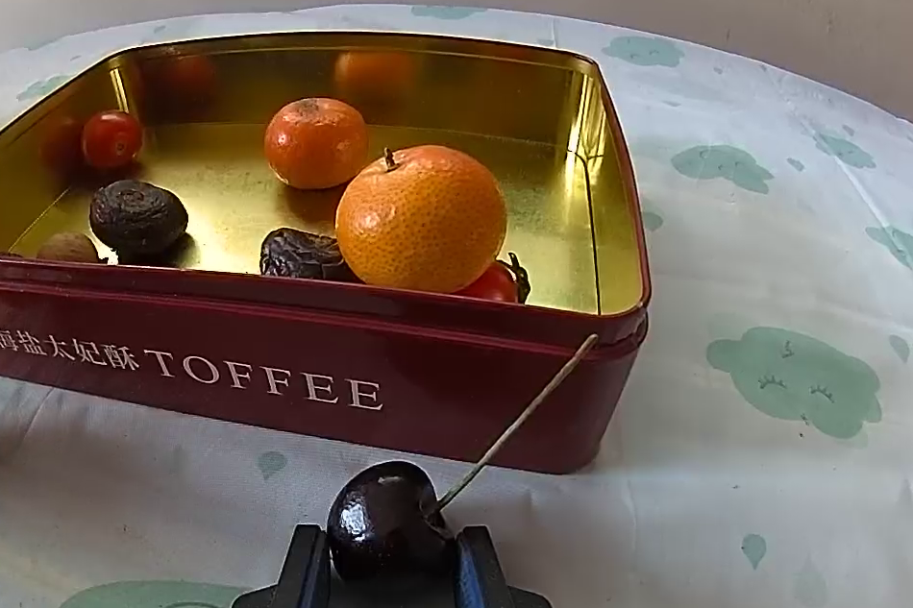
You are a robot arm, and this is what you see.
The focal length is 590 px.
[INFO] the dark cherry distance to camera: 11.2 centimeters
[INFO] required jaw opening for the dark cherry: 2.3 centimeters
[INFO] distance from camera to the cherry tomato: 23.6 centimeters
